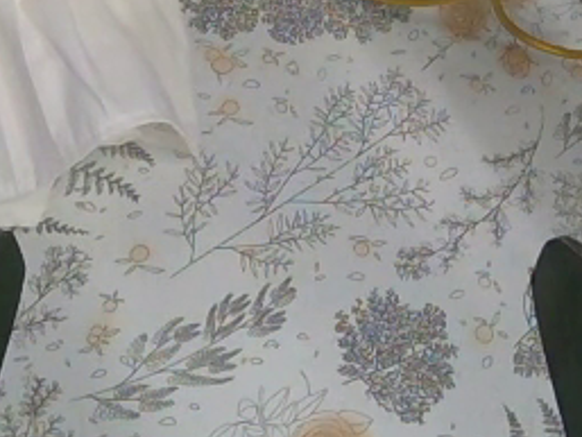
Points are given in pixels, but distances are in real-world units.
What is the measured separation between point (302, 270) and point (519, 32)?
18.2 centimetres

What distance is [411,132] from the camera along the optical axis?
18.12 inches

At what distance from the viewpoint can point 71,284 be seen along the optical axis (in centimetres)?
40.4

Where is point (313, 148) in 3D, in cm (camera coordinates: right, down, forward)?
(1.1, -3.6, 44.7)

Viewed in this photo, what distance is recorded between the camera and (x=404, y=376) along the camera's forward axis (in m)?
0.42

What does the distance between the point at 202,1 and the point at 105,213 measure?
0.13m

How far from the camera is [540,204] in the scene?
46.1 centimetres

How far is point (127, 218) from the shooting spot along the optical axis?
418mm

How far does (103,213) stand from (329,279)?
112 mm

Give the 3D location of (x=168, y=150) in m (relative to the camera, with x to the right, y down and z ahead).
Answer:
(-0.060, -0.034, 0.432)

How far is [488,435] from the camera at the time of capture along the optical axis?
420 millimetres

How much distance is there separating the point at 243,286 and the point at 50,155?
4.25 inches

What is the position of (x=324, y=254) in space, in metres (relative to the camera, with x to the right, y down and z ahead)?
(0.016, 0.017, 0.431)

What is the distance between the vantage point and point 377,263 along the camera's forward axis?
43.5 centimetres

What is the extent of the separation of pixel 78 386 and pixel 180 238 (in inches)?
3.17

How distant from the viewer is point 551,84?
1.594 feet

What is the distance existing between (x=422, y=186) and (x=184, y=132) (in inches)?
4.92

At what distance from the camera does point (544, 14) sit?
1.638 ft
